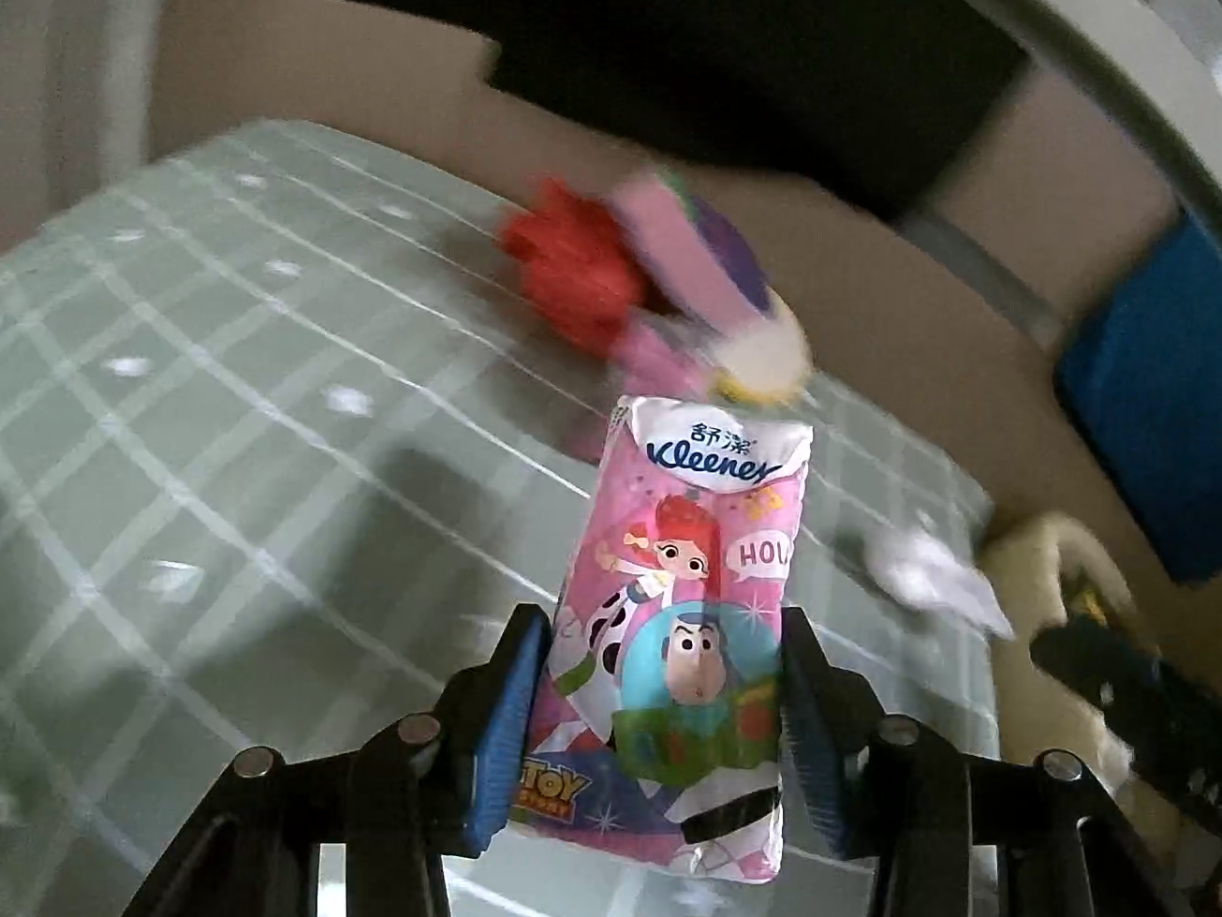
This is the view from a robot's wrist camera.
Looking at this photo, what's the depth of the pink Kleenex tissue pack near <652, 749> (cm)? About 9.3 centimetres.
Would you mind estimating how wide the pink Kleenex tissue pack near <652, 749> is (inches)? About 1.7 inches.
